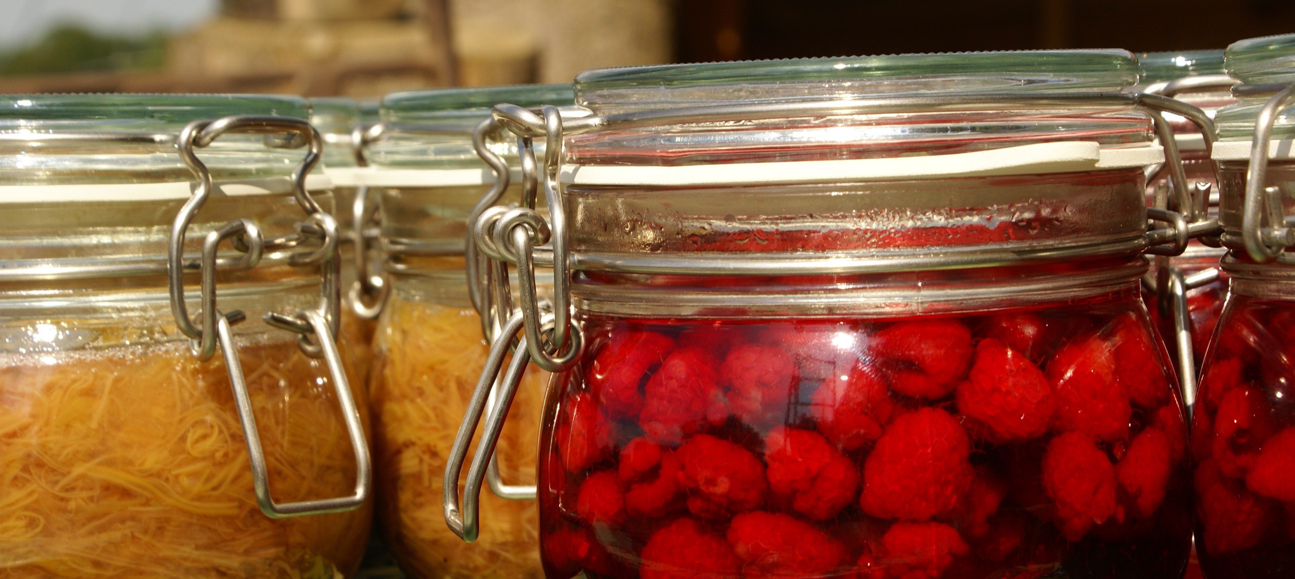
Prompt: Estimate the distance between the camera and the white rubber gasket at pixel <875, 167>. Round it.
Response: ~10 in.

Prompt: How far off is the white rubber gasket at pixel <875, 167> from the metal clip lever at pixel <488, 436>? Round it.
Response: ~3 in.

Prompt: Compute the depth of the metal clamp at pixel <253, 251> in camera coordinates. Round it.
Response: ~13 in.

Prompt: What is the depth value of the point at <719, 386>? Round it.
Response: ~11 in.

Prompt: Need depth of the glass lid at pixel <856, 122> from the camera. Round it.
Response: ~11 in.

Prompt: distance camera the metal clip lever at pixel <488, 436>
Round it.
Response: ~12 in.

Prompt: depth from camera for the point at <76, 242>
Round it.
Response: ~13 in.

